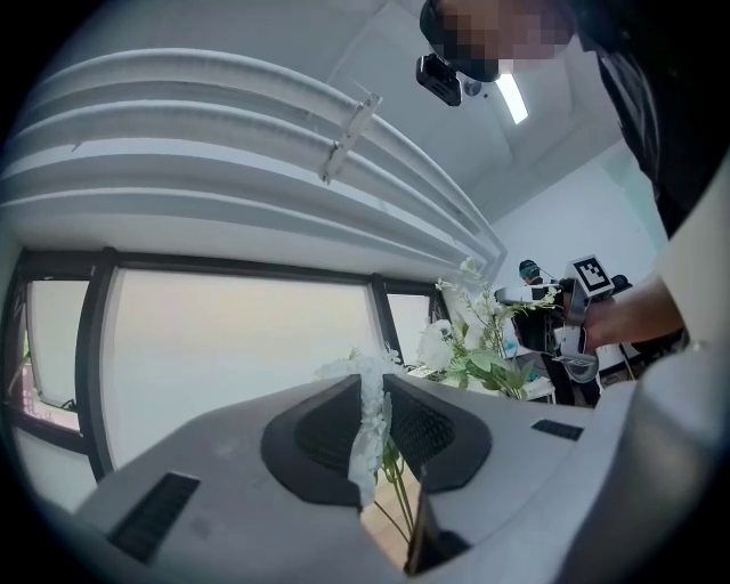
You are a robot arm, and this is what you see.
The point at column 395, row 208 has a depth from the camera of 111.6cm.
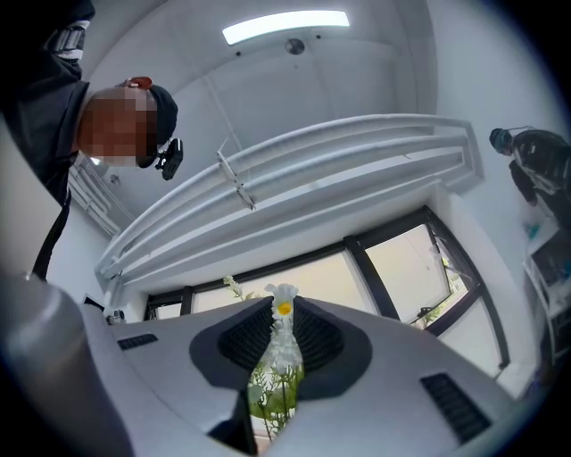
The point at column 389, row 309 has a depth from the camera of 62.9cm.
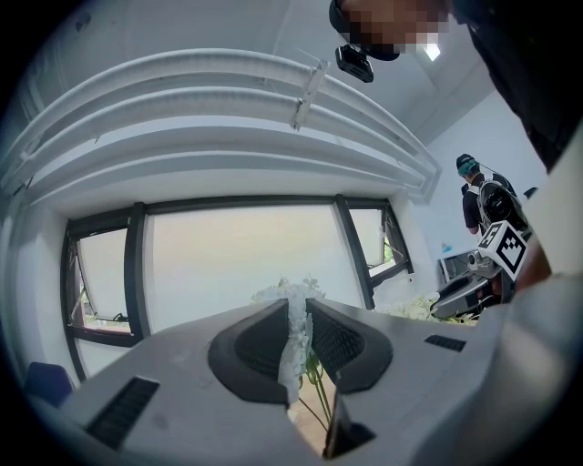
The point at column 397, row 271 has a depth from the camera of 131.4cm.
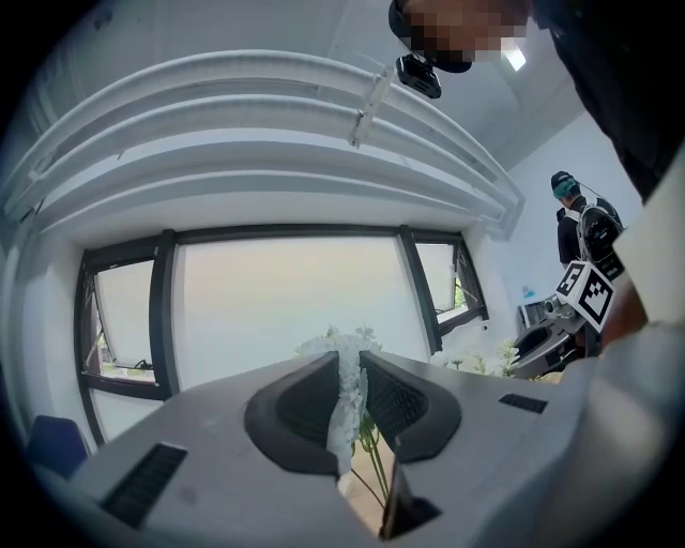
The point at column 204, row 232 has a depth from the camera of 76.4cm.
